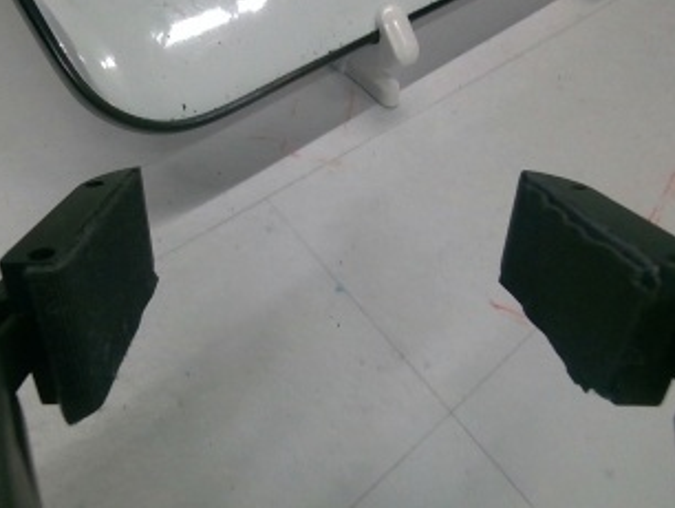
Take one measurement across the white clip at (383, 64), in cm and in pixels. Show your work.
True span: about 3.2 cm
Edge pixels: (366, 91), (409, 24)
Span in the image = sqrt((409 - 366)^2 + (91 - 24)^2) = 80 px
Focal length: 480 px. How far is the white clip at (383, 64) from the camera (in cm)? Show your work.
Depth = focal length * true span / span in the image = 480 * 3.2 / 80 = 19.2 cm
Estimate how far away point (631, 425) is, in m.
0.148
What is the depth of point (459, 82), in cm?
21.9
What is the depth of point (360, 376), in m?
0.145
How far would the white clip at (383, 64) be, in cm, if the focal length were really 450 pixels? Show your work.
Depth = focal length * true span / span in the image = 450 * 3.2 / 80 = 18.0 cm
